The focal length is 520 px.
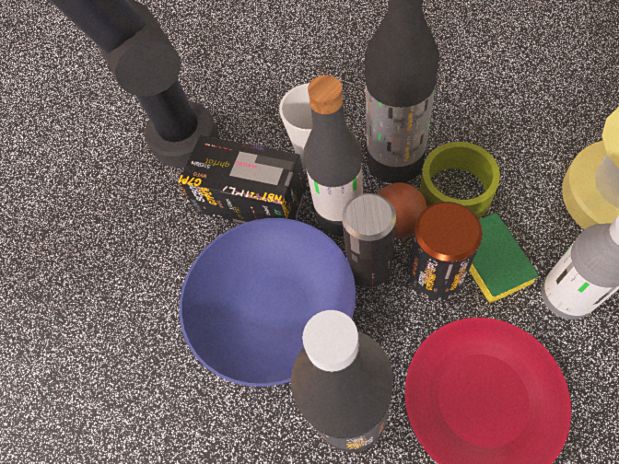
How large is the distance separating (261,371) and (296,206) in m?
0.205

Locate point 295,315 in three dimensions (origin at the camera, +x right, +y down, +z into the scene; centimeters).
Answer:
(-1.6, 9.6, 59.9)

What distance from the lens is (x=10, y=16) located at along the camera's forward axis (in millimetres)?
895

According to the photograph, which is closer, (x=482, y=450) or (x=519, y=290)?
(x=482, y=450)

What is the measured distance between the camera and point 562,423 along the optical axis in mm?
501

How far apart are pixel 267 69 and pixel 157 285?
362mm

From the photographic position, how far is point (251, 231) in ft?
2.032

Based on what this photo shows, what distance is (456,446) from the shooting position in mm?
512

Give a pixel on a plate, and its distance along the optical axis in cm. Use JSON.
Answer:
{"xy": [487, 396], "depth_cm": 53.4}

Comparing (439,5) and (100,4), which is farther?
(439,5)

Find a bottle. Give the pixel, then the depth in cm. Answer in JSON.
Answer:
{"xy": [342, 382], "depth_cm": 31.7}

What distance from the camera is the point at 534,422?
1.688ft

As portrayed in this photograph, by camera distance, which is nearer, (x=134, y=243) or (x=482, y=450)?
(x=482, y=450)

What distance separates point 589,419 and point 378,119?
1.271ft

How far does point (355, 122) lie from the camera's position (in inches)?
28.38

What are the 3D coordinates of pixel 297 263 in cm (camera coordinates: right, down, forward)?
(-1.5, 3.8, 62.3)

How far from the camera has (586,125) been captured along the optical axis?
67.8 centimetres

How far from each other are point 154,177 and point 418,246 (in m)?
0.391

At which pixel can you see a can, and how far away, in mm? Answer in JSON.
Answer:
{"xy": [443, 249], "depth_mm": 488}

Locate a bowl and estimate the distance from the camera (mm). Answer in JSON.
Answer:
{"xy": [262, 297], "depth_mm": 614}

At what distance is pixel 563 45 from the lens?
0.746 meters
